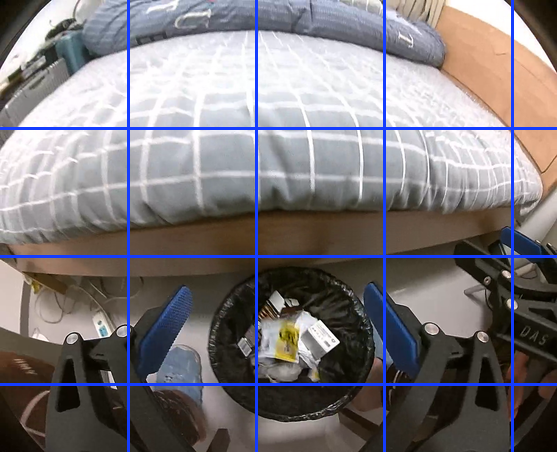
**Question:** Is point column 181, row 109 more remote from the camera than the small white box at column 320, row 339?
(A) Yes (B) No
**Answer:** (B)

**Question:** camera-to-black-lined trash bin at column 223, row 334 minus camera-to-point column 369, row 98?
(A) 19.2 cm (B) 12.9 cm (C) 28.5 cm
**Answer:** (B)

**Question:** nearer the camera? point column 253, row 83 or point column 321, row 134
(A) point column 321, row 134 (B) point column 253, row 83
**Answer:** (A)

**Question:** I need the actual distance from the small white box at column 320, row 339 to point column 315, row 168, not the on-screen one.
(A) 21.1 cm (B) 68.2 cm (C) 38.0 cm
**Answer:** (C)

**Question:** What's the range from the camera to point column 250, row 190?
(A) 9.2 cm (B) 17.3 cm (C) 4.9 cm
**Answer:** (B)

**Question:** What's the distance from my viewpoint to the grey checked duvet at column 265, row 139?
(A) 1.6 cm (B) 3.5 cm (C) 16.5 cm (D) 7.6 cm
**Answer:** (C)

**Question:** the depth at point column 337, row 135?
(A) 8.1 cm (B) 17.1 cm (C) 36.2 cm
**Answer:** (B)

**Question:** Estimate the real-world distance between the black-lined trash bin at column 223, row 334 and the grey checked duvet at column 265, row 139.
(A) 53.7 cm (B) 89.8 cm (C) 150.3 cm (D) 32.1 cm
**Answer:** (D)

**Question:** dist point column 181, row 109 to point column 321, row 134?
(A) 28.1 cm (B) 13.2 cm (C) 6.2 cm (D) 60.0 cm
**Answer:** (B)

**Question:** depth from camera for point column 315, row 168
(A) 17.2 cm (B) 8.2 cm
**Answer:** (A)

